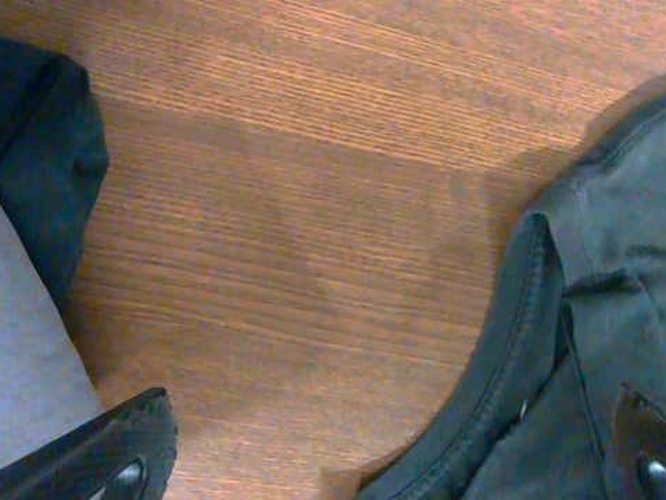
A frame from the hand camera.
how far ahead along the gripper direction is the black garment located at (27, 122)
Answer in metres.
0.101 m.
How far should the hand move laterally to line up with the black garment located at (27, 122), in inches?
Roughly 5.5 in left.
